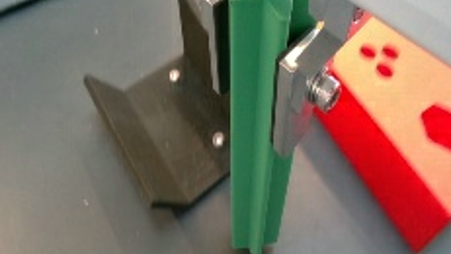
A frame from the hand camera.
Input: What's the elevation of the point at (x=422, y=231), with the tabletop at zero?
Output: 22 mm
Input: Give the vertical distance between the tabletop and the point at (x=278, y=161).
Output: 80 mm
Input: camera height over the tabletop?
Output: 223 mm
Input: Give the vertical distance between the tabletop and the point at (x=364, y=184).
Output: 0 mm
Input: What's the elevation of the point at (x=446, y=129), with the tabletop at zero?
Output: 37 mm
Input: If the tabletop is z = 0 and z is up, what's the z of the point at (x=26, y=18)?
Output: 0 mm
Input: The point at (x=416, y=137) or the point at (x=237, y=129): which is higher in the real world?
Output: the point at (x=237, y=129)
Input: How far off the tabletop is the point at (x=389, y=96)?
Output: 50 mm
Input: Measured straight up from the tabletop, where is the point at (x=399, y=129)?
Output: 50 mm
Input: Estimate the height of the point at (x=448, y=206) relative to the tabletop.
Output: 50 mm
